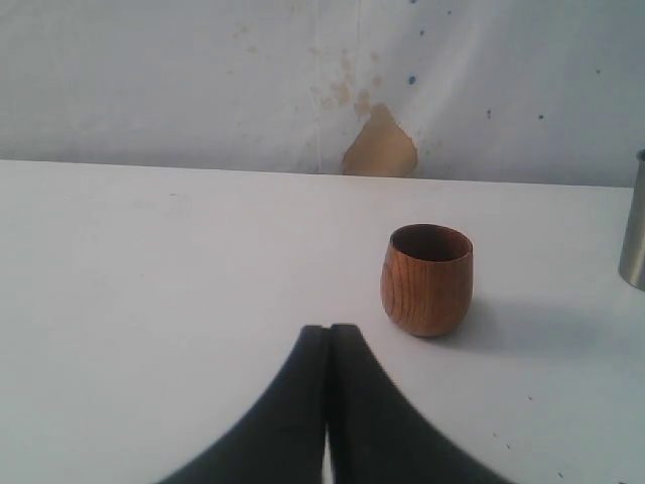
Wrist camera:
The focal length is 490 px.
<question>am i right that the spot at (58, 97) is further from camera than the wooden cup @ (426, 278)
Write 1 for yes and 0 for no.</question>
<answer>1</answer>
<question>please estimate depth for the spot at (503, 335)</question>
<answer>418 mm</answer>
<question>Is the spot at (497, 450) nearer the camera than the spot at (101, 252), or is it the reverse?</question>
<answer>the spot at (497, 450)</answer>
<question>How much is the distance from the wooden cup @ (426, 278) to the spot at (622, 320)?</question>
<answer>197 mm</answer>
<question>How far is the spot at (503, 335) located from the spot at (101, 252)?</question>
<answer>407 mm</answer>
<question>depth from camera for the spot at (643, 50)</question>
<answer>652 mm</answer>
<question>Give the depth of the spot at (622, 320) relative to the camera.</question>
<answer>440 mm</answer>
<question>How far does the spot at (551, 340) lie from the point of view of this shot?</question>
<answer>413 mm</answer>
